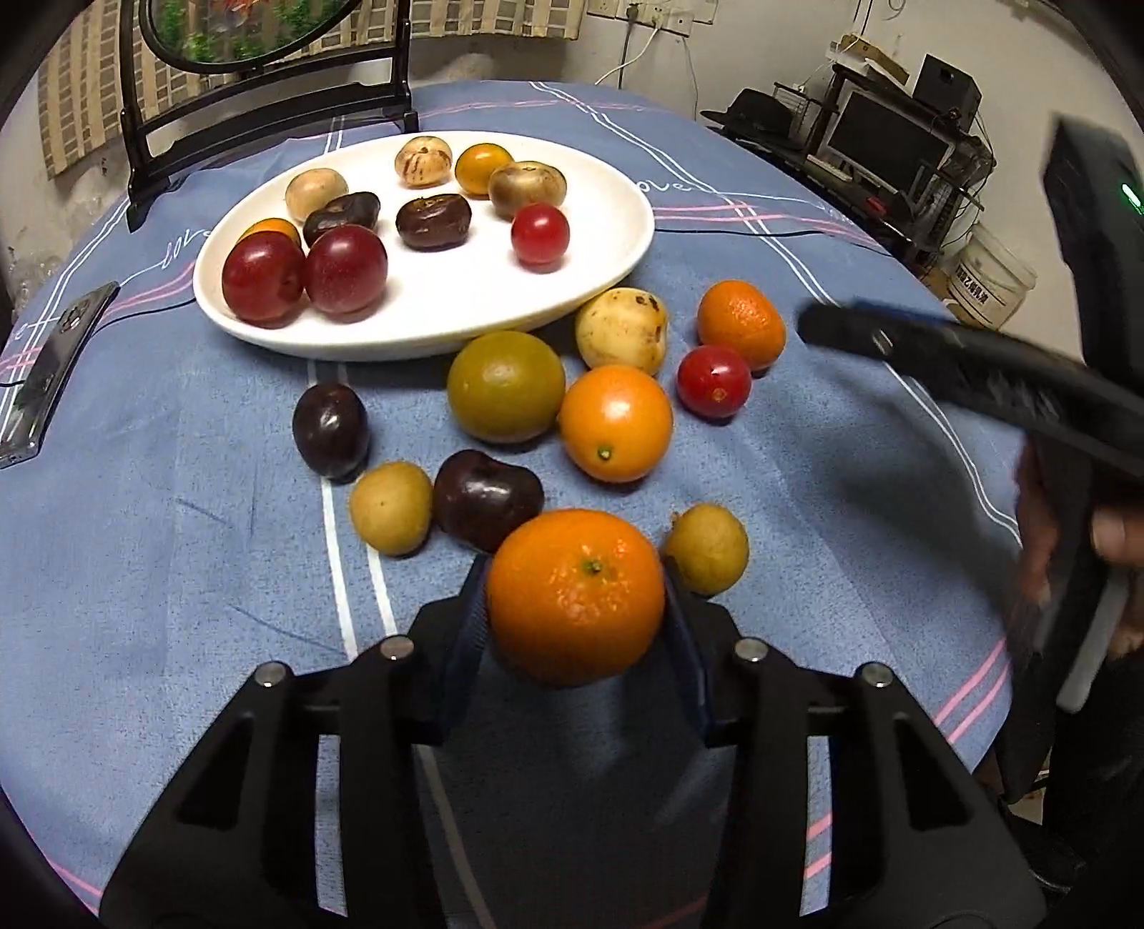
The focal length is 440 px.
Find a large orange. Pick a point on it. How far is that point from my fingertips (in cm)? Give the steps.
Where the fingertips would meet: at (570, 567), depth ≈ 13.1 cm
Large orange: at (575, 595), depth ≈ 9.1 cm
Ahead = object depth - fingertip depth = 9.1 - 13.1 = -4.0 cm
Right of the fingertips ≈ 0.1 cm
Down from the fingertips ≈ -0.4 cm
Distance = √(ahead² + right² + down²) = √((-4.0)² + 0.1² + (-0.4)²) = 4.0 cm
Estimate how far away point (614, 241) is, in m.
0.212
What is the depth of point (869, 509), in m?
0.158
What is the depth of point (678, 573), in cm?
10.7
